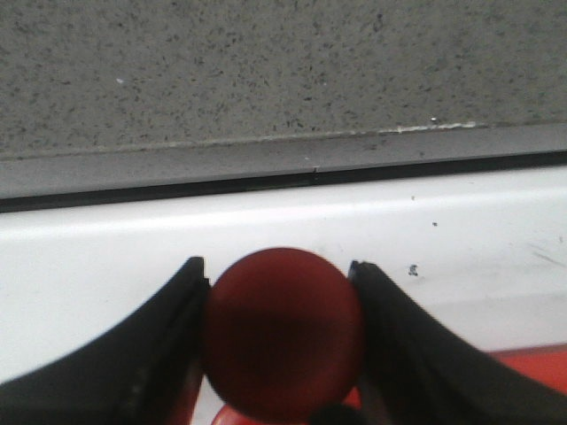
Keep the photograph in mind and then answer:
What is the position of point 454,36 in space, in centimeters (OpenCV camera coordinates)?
(8.6, -7.9, 22.2)

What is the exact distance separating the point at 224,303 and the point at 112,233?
206 millimetres

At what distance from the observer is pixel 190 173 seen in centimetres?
23.3

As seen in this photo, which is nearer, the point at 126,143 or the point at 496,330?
the point at 126,143

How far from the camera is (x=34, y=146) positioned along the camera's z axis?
19.8 cm

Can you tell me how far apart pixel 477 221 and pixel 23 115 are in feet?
0.889

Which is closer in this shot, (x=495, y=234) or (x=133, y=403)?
(x=133, y=403)

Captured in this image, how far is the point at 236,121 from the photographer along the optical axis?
0.672 ft

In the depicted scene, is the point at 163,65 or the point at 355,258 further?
the point at 355,258

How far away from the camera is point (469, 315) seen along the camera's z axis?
0.270 m

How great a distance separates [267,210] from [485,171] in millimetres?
154

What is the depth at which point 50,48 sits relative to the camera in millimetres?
213

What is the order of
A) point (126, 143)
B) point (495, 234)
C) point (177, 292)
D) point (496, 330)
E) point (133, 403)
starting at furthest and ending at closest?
point (495, 234) > point (496, 330) > point (126, 143) > point (177, 292) > point (133, 403)

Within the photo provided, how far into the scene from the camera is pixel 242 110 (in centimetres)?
20.7

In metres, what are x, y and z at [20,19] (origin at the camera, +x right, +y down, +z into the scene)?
(-0.131, -0.087, 0.218)

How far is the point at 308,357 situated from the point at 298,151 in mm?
135

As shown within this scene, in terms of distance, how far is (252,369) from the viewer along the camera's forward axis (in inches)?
3.75

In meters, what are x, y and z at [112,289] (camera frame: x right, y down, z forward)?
(-0.106, 0.060, 0.272)

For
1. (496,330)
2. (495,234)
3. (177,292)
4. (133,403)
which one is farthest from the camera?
(495,234)

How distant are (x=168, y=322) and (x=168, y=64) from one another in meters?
0.159

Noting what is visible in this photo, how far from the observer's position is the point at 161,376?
2.97 inches

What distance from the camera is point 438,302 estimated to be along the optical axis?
10.75 inches

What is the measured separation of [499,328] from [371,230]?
9.6cm
